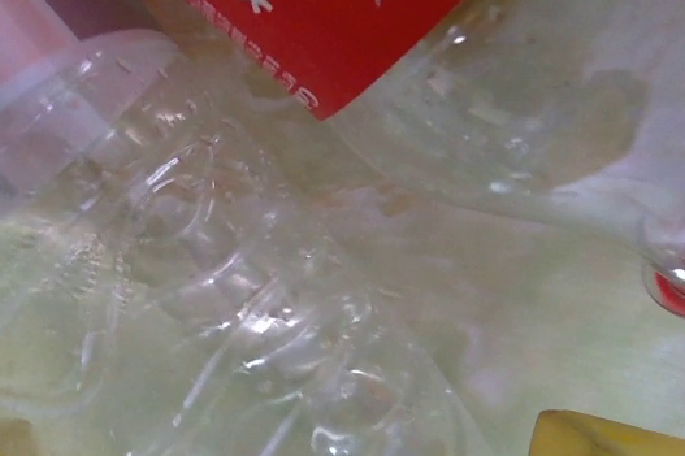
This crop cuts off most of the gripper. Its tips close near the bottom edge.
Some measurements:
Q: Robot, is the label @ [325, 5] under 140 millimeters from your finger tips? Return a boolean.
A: true
